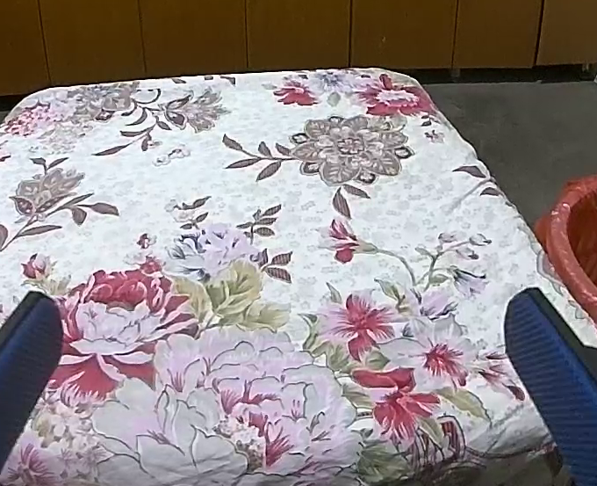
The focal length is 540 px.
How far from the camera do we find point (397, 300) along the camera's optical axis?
1.222 ft

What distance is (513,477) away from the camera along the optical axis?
310 millimetres

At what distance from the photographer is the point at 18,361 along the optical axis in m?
0.10

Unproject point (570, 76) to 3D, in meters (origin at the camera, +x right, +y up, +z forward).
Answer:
(1.226, 0.699, 2.109)

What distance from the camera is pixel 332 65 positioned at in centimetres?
190.8

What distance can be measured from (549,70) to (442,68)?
0.54 meters

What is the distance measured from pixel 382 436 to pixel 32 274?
0.28 m

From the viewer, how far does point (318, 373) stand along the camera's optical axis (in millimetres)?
323

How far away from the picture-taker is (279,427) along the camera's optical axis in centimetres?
29.4

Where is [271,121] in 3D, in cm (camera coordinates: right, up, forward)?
(-3.0, 13.7, 60.2)

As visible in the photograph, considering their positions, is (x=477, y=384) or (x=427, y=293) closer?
(x=477, y=384)

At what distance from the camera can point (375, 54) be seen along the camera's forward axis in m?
1.90

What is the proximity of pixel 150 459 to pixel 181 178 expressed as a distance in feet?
0.97

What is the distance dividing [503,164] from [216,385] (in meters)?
1.40

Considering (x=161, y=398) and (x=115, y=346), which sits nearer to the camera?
(x=161, y=398)

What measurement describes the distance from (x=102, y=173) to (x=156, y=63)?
146.1 centimetres

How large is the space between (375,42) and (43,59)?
124.0 cm

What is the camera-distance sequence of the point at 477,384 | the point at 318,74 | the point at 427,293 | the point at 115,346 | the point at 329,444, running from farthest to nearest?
the point at 318,74 → the point at 427,293 → the point at 115,346 → the point at 477,384 → the point at 329,444

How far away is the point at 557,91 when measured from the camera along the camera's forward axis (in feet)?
6.52

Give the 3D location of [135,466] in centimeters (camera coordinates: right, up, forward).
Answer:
(-8.8, -12.7, 27.3)

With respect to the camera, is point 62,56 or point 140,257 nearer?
point 140,257

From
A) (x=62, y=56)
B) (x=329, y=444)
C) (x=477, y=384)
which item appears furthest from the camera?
(x=62, y=56)

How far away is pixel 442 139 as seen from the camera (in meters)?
0.56
